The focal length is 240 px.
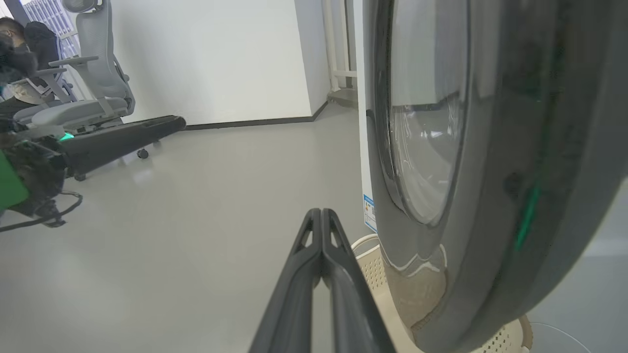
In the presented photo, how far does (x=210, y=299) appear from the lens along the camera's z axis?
21.88 inches

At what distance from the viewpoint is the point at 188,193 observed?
3.239 ft

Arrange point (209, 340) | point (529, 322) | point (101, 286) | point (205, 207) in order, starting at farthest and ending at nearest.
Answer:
1. point (205, 207)
2. point (101, 286)
3. point (209, 340)
4. point (529, 322)

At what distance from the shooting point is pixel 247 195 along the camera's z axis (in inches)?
36.08

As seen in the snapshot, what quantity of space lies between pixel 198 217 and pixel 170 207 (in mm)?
164

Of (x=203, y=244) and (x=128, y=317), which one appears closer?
(x=128, y=317)

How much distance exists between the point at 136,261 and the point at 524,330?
88.6 cm

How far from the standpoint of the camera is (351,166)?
1009 mm

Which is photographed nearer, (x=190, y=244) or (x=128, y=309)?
(x=128, y=309)

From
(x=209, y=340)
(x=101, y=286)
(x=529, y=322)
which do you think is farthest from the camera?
(x=101, y=286)

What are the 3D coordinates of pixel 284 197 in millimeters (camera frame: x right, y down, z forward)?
(-102, 77, 871)

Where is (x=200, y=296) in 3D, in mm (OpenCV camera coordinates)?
(-266, 282, 566)

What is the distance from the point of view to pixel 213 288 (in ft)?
1.917

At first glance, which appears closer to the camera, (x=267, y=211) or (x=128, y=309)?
(x=128, y=309)

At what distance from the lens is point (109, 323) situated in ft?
1.728

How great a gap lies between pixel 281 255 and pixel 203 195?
48.6 cm

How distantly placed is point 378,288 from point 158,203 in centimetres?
87.0

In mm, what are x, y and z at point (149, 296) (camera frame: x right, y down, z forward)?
(-400, 293, 583)

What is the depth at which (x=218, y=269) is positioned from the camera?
2.076 feet

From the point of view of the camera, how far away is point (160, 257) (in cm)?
69.4

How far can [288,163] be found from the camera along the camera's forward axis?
111.4 cm

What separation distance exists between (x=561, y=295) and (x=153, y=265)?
33.77 inches

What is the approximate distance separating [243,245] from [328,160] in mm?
547
